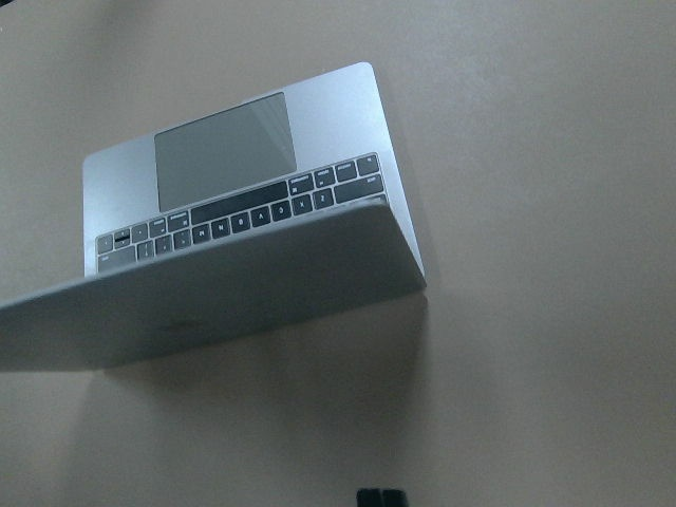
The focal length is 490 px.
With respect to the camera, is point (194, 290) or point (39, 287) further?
point (39, 287)

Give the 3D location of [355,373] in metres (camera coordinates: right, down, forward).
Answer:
(0.012, 0.093, 0.373)

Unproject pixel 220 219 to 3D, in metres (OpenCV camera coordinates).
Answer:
(-0.105, -0.029, 0.430)

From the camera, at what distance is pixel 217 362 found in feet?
1.33

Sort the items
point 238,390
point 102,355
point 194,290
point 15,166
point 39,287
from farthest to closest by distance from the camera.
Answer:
point 15,166 → point 39,287 → point 238,390 → point 102,355 → point 194,290

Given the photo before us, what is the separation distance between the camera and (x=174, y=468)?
38.9 centimetres

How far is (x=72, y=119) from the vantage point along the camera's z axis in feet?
1.72

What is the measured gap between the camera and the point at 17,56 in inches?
22.68

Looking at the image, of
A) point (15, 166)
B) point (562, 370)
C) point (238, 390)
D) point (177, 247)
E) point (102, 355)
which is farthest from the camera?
point (15, 166)

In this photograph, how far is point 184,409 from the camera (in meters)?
0.40

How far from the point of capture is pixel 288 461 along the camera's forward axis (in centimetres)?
36.8

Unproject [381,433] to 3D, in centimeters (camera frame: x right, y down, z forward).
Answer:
(3.1, 13.2, 35.6)

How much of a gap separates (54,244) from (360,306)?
0.32 meters

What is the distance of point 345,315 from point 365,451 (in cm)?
10.1

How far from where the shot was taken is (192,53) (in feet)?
1.66

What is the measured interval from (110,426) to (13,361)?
120 millimetres

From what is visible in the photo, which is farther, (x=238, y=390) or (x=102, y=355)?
(x=238, y=390)

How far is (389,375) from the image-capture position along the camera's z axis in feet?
1.20

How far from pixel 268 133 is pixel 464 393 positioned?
275 mm

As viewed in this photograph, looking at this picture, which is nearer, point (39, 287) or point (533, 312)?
point (533, 312)

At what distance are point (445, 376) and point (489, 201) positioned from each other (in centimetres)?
13.9

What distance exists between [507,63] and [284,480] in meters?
0.38

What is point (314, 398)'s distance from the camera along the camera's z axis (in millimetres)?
376
